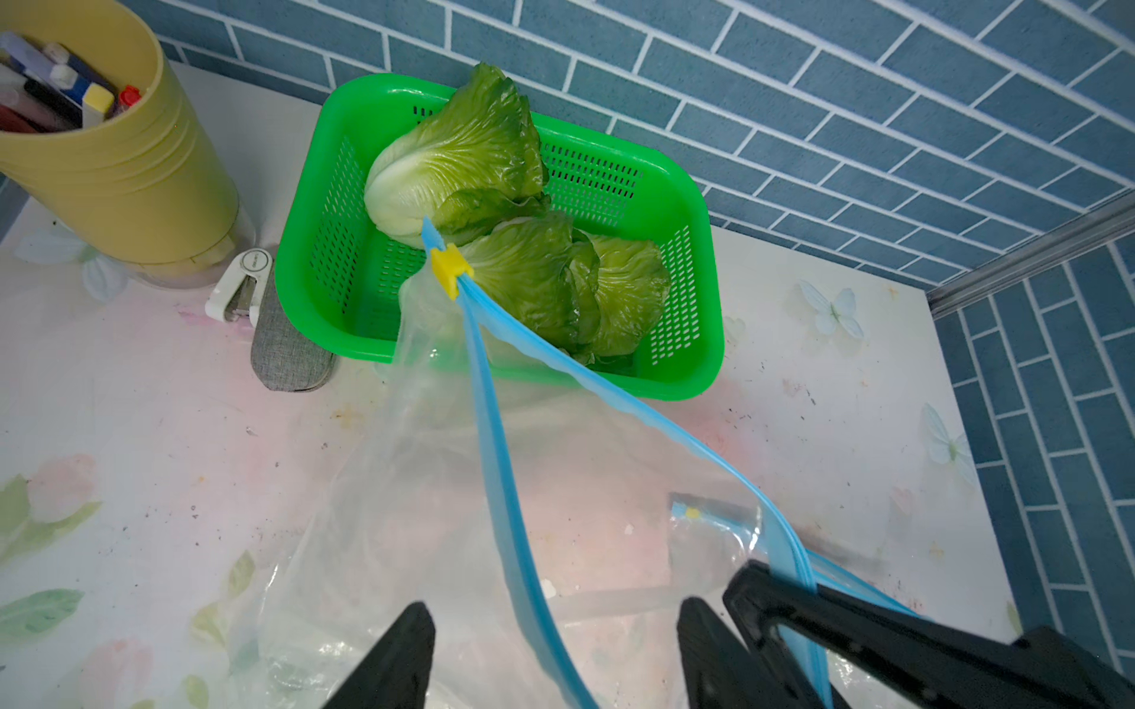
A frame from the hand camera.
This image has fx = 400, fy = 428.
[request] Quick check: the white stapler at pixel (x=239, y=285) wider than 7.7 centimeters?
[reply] no
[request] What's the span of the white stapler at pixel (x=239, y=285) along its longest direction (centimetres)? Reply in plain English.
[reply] About 6.3 centimeters.
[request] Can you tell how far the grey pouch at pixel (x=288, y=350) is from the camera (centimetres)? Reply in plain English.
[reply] Close to 32.8 centimeters.
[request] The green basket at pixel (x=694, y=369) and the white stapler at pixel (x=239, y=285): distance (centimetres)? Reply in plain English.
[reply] Just about 40.8 centimeters.
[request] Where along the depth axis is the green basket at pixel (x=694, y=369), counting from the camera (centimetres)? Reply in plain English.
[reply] Looks like 36.5 centimeters.
